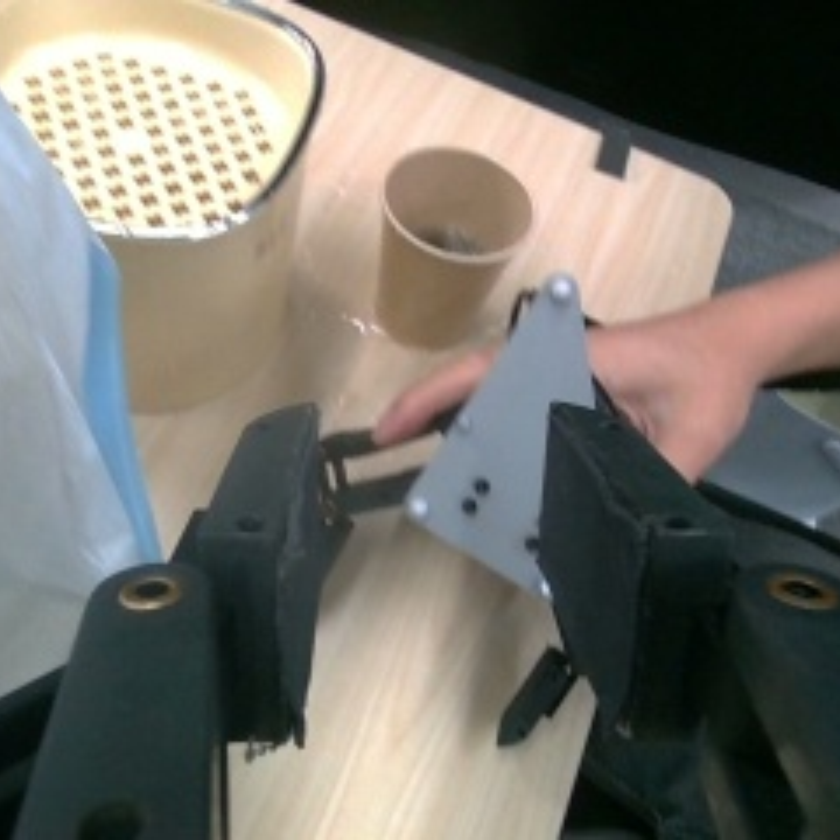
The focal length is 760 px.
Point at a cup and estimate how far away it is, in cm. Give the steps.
Position in the image: (456, 201)
Edge pixels: (447, 345), (460, 150)
Apparent size = sqrt((460 - 447)**2 + (345 - 150)**2) = 195 px
True size ~ 9.5 cm
Distance = focal length * true size / apparent size = 760 * 9.5 / 195 = 37.0 cm
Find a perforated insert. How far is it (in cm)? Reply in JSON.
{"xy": [155, 131], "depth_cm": 31.1}
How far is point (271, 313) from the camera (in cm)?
35.1
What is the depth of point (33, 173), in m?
0.162
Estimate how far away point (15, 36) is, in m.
0.310
